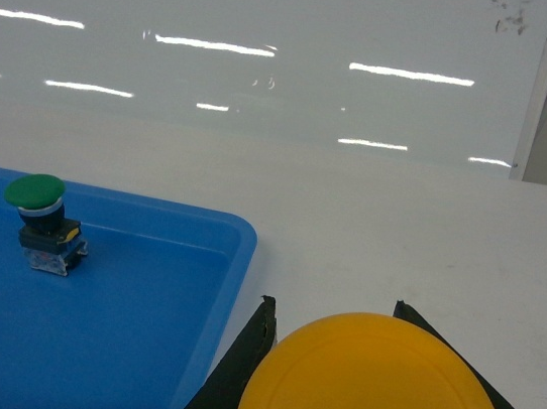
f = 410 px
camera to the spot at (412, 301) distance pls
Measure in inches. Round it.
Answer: 14
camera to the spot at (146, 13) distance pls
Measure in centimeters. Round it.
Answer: 56
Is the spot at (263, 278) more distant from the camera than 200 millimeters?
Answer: yes
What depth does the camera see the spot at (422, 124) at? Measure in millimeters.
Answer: 555
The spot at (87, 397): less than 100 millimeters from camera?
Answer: no
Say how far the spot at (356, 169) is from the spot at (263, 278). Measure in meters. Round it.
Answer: 0.24
